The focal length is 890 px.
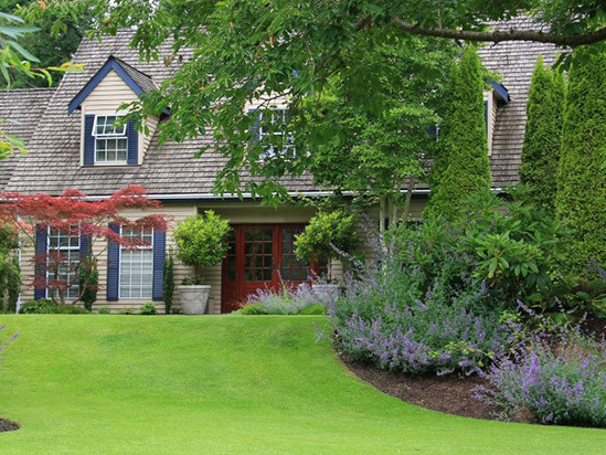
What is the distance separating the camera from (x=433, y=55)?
1664 centimetres

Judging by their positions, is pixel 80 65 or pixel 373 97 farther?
pixel 373 97

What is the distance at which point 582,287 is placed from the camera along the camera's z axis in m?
11.9

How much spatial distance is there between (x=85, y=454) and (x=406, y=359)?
208 inches

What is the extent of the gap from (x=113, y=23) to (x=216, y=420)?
4807 mm

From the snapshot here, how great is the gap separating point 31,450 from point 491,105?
604 inches

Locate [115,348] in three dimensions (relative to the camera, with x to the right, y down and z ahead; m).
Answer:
(-2.61, 1.68, 12.37)

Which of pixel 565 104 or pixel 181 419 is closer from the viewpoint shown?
pixel 181 419

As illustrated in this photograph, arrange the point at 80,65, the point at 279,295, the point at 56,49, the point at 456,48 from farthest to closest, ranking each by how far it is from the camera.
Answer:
the point at 56,49 → the point at 279,295 → the point at 456,48 → the point at 80,65

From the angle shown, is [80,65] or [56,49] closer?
[80,65]

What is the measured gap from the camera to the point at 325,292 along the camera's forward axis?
55.3ft

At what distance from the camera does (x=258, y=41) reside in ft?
25.3

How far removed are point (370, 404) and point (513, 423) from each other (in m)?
1.74

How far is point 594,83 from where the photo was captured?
15084 mm

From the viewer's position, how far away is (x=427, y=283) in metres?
11.9

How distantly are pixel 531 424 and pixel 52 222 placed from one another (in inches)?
452

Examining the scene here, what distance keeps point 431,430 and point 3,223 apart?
470 inches

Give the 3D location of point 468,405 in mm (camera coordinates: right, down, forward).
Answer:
(1813, 1953, 9779)

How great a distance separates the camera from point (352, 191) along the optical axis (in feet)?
61.5

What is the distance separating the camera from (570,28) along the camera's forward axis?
27.2ft

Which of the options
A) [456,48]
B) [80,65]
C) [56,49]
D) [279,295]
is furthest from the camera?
[56,49]

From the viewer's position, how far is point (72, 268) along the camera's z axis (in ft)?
63.2

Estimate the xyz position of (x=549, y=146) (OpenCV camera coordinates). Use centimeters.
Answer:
(491, -162, 1783)
